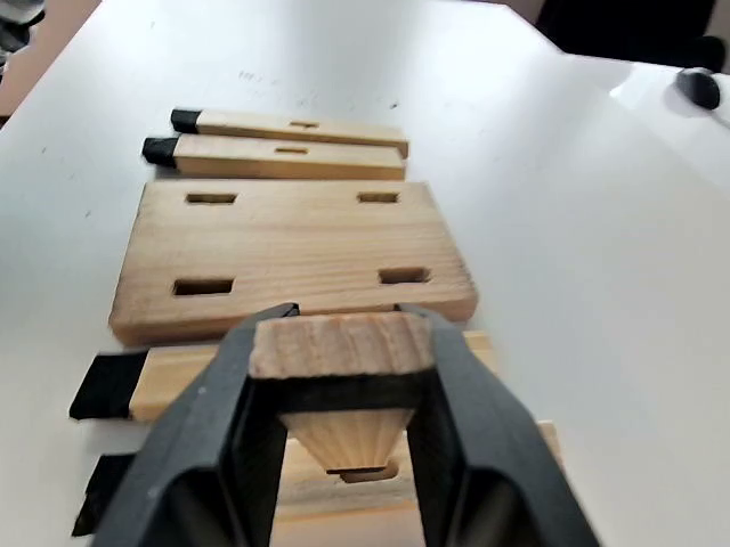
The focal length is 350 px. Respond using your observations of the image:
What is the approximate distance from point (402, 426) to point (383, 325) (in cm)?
2.5

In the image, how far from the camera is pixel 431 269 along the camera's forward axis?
0.246 m

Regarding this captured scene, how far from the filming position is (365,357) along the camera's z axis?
63 millimetres

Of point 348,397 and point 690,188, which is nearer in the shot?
point 348,397

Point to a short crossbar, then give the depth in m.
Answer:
(341,345), 0.065 m

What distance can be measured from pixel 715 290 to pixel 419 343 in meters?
0.399

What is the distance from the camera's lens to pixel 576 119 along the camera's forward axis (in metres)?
0.468

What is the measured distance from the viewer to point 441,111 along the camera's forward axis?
436mm

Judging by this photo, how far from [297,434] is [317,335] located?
0.090 ft

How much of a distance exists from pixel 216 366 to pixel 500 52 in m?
0.700

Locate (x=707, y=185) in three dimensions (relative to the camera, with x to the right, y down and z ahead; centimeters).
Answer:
(42.6, -13.0, 41.3)

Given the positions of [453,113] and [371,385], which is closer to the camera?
[371,385]

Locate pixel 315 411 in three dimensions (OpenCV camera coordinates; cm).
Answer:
(-0.8, 2.3, 6.7)

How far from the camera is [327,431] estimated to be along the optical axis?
76 millimetres

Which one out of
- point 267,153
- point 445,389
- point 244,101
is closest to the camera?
point 445,389

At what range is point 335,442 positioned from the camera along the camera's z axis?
0.084 meters

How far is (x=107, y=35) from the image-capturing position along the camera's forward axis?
457mm

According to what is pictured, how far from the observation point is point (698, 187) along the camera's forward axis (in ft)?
1.334
